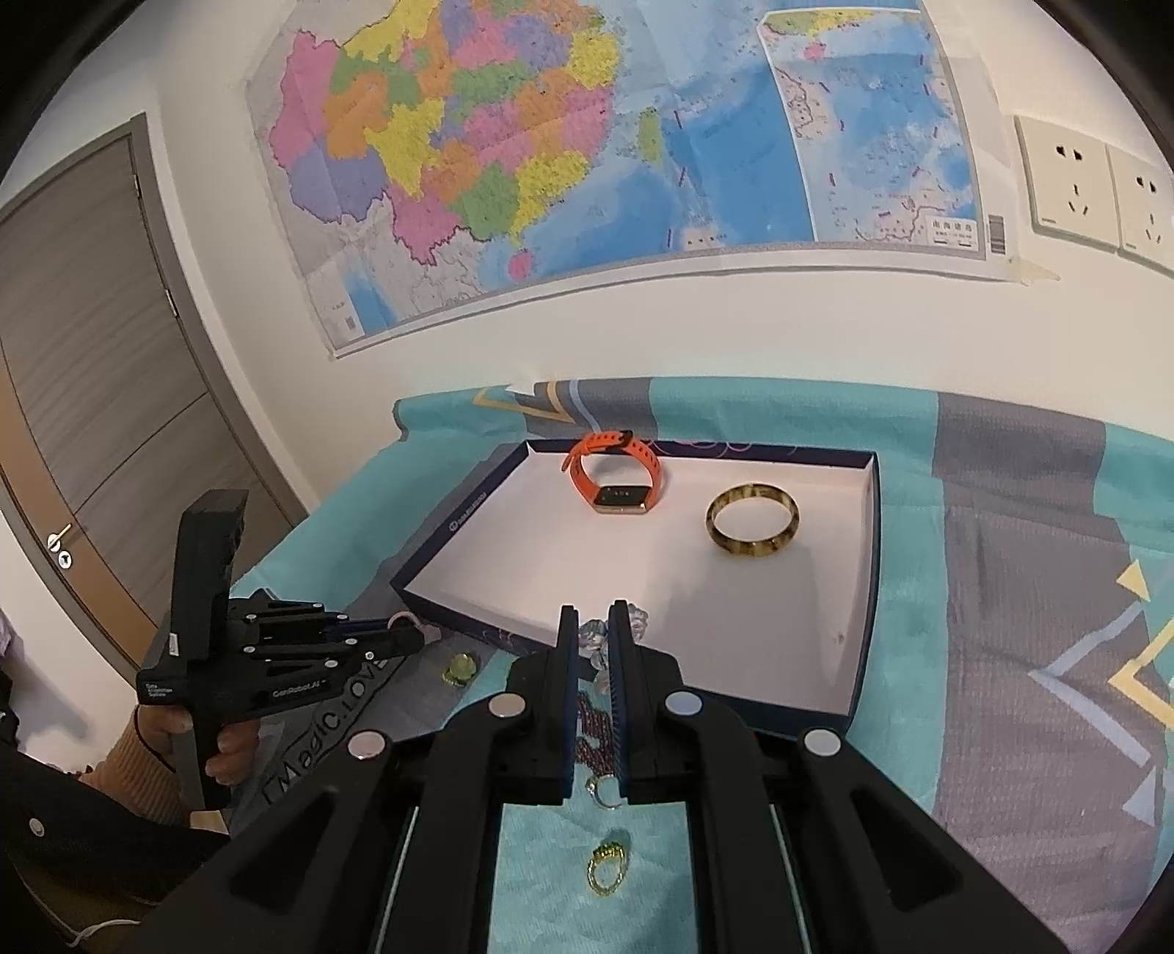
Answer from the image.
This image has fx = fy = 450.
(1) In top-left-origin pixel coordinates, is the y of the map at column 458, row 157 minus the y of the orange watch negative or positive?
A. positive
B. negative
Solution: B
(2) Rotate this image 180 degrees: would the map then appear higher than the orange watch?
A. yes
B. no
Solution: B
